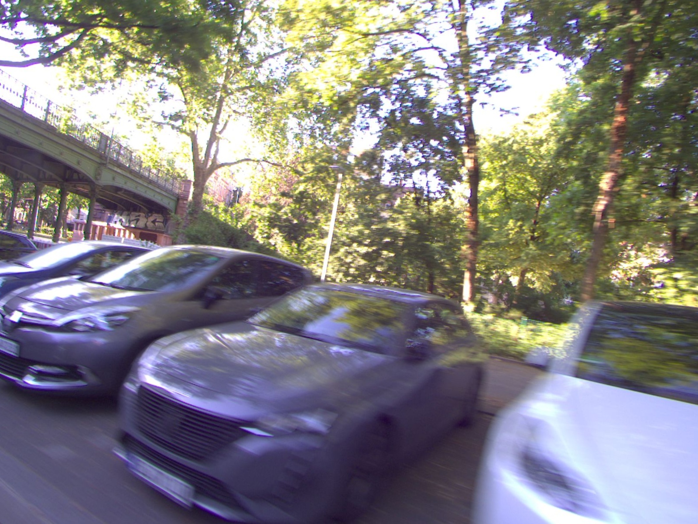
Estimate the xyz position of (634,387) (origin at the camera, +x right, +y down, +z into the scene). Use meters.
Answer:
(2.29, 0.97, 3.46)

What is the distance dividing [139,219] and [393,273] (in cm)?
3399

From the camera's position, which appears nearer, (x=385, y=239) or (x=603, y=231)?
(x=603, y=231)

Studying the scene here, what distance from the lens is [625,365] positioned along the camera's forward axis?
143 inches

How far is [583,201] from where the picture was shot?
46.7 ft

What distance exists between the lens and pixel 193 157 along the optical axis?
22.6m

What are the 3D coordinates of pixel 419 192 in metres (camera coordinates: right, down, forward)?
(3.02, -2.84, 18.48)

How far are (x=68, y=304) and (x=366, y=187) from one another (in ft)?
45.4

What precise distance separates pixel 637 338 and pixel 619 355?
0.20m

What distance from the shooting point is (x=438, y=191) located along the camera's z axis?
16022 mm

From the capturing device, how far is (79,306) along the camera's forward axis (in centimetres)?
379

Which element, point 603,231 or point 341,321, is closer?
point 341,321

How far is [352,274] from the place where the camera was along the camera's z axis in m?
14.3

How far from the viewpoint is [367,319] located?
5474 millimetres

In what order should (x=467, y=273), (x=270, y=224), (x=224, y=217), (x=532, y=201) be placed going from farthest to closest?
(x=532, y=201) > (x=224, y=217) > (x=270, y=224) > (x=467, y=273)

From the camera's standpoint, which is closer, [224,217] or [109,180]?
[224,217]

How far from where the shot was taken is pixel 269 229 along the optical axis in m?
18.1

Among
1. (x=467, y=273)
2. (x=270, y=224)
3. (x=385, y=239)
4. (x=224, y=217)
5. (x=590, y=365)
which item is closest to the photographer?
(x=590, y=365)

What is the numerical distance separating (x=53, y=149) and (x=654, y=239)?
96.1 ft

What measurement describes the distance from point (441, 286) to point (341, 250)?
15.5ft

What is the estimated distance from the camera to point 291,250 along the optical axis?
57.7 ft

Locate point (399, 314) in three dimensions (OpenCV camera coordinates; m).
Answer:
(0.47, 0.47, 3.96)

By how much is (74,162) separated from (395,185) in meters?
18.9
